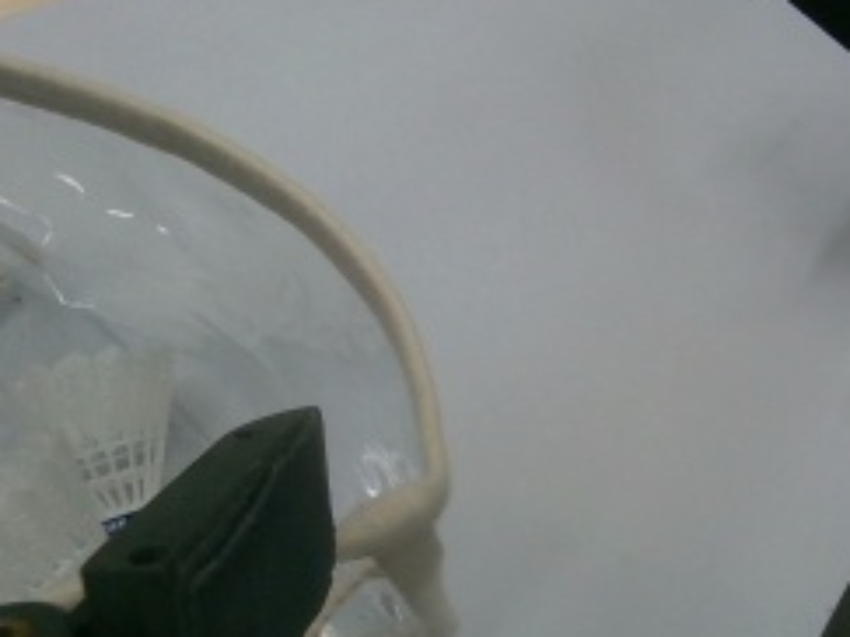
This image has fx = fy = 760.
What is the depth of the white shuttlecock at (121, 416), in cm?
31.5
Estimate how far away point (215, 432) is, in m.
0.319
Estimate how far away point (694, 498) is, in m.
0.384
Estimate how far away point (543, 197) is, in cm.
43.2
